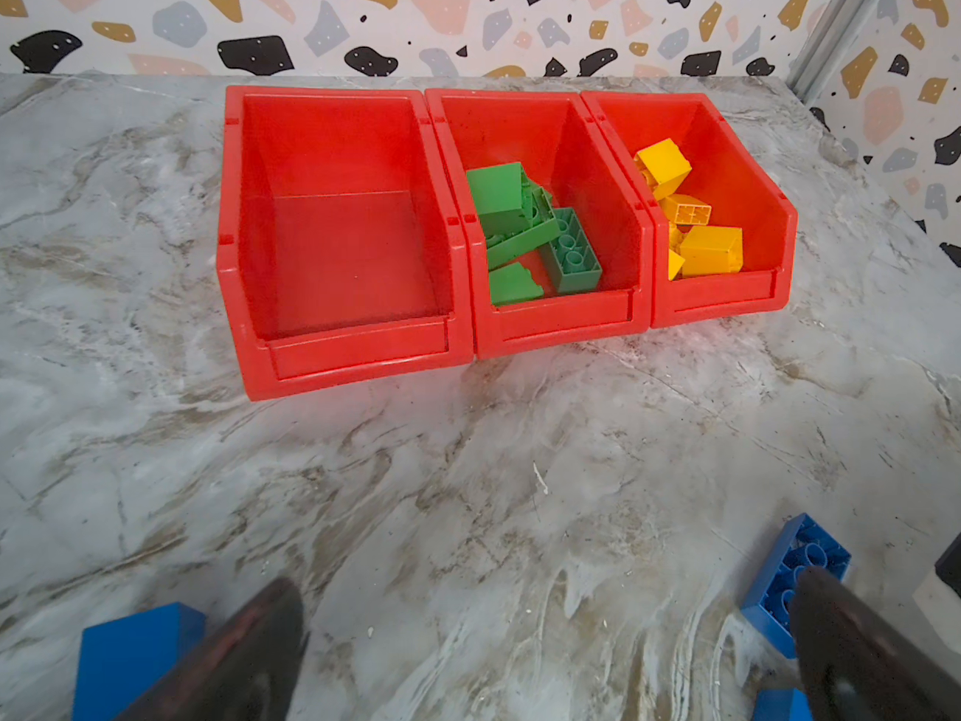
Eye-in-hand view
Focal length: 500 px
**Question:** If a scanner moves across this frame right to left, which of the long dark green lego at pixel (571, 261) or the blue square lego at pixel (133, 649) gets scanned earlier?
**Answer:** the long dark green lego

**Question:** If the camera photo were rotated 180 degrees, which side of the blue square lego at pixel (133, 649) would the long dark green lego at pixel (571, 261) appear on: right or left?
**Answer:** left

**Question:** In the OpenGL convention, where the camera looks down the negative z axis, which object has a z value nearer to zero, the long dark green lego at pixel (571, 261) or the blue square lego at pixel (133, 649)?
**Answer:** the blue square lego

